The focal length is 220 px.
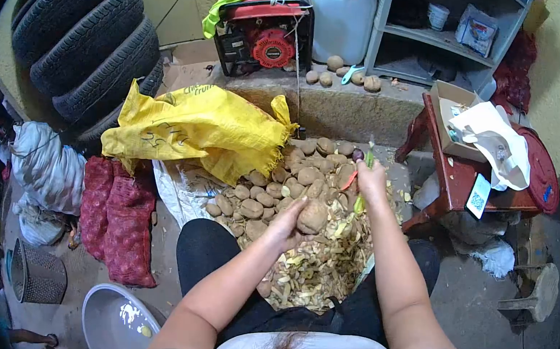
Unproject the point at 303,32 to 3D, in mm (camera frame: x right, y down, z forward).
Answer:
(69, -491, 650)

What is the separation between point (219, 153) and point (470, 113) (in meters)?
0.939

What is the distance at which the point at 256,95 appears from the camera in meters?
0.864

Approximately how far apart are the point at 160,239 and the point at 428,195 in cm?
124.6

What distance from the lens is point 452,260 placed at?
0.778 metres

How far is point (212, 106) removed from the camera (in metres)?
0.668

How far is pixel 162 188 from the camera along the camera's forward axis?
2.559ft

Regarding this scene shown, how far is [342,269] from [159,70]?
1.295m

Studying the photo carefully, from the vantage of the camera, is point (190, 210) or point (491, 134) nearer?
point (491, 134)

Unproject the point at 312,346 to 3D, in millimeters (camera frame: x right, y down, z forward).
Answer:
(36, 226, 224)

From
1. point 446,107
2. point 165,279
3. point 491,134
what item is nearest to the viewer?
point 491,134

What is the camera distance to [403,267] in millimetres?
311

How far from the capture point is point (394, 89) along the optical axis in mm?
767

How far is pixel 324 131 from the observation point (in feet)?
3.303

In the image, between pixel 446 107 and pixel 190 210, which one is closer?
pixel 446 107

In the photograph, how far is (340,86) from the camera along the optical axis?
792 mm

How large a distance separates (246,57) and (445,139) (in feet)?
2.502

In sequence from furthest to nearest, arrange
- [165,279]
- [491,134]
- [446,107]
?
1. [165,279]
2. [446,107]
3. [491,134]

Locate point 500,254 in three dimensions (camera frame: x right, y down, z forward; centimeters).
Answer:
(115.3, 44.6, 67.4)

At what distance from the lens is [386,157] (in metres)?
1.005

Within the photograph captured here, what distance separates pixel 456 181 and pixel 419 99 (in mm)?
426

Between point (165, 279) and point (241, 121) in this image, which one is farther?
point (165, 279)

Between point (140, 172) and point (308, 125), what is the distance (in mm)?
815
